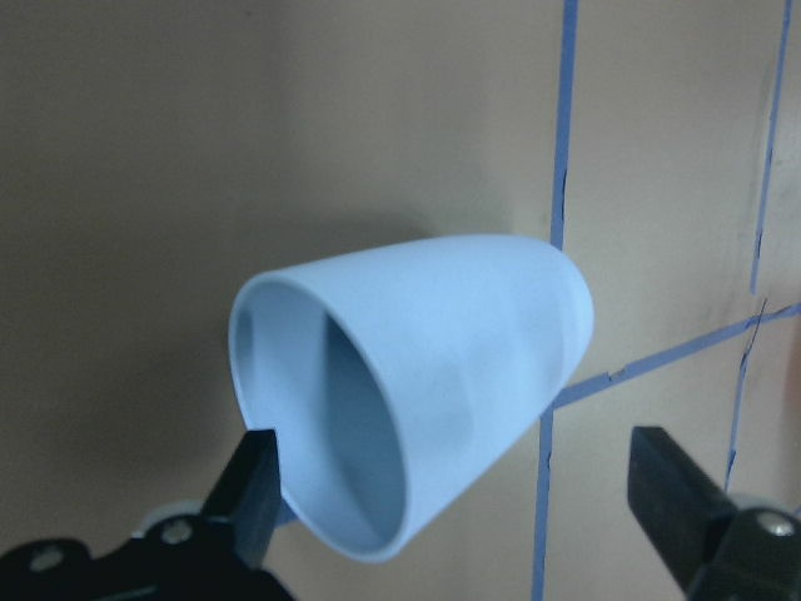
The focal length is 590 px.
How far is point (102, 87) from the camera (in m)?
0.14
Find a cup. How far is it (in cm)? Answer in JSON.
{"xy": [396, 363], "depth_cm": 12.6}
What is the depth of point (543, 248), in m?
0.19
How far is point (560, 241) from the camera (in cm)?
27.3
